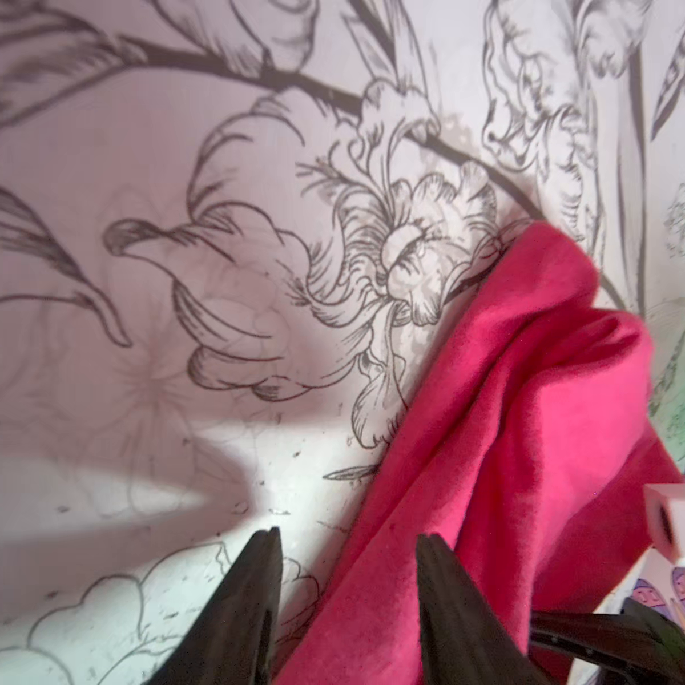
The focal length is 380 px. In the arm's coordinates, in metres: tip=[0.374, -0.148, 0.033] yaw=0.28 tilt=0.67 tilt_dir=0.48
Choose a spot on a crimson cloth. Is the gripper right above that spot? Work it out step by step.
Crimson cloth: at (526, 452)
Going straight down, the gripper lands at: (306, 499)
Error right in the picture ≈ 0.056 m
Error up in the picture ≈ 0.009 m
Picture right, in the arm's axes = (cos(yaw), sin(yaw)) = (cos(0.28), sin(0.28)) = (0.961, 0.276)
Picture up, in the arm's axes = (-sin(yaw), cos(yaw)) = (-0.276, 0.961)
Move = error right × picture right + error up × picture up = 0.056 × (0.961, 0.276) + 0.009 × (-0.276, 0.961) = (0.051, 0.024) m
New position = tip + move = (0.374, -0.148) + (0.051, 0.024) = (0.425, -0.124) m
Length of the move = √(0.051² + 0.024²) = 0.056 m
Lined up (within 0.02 m)? 0.056 ≥ 0.02, so no
